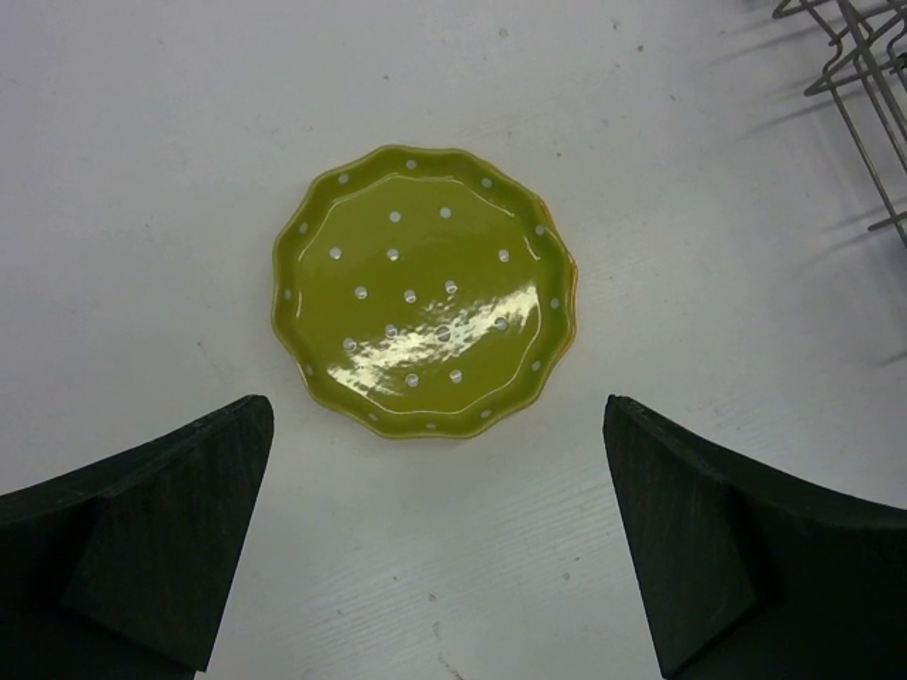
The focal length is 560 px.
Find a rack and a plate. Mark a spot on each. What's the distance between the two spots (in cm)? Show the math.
Rack: at (865, 85), depth ≈ 43.5 cm
Plate: at (423, 291), depth ≈ 36.3 cm
Difference in the image plane ≈ 38.6 cm
Depth difference = 43.5 - 36.3 = 7.2 cm
Distance = √(difference in the image plane² + depth difference²) = √(38.6² + 7.2²) = 39.3 cm
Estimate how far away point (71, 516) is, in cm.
7.3
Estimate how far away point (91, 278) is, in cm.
37.7
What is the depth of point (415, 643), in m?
0.36
